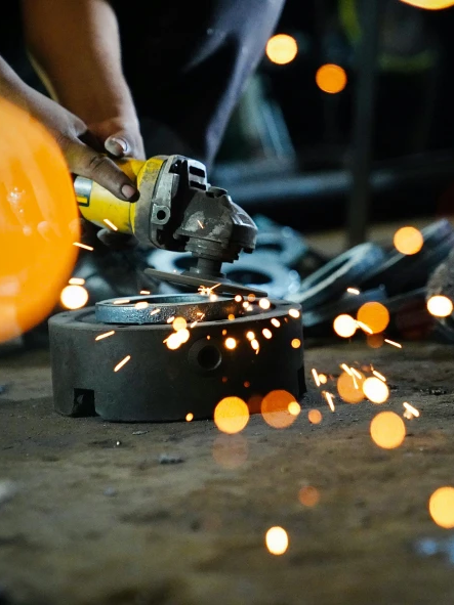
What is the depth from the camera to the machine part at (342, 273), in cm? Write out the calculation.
Edge pixels: (299, 303), (379, 245)
True size across the line of sight ≈ 38.9 cm
Apparent size = √((379 - 299)² + (303 - 245)²) = 99 px
Focal length ≈ 840 px
Depth = focal length · true size / apparent size = 840 · 38.9 / 99 = 330.1 cm
